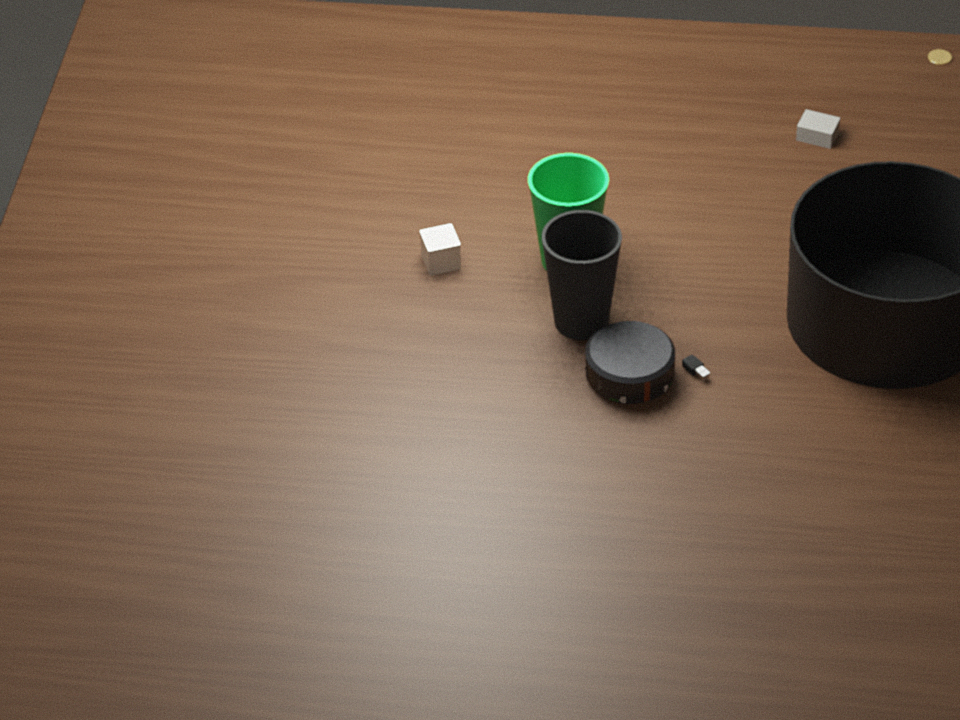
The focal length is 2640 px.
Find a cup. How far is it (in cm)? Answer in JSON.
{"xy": [581, 270], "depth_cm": 247.0}
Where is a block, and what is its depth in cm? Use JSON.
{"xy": [818, 129], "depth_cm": 273.8}
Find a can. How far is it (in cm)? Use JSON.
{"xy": [630, 362], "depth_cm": 247.3}
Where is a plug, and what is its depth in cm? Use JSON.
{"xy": [695, 367], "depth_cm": 250.2}
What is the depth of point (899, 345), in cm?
244.8
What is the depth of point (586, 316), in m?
2.520
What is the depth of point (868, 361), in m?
2.470
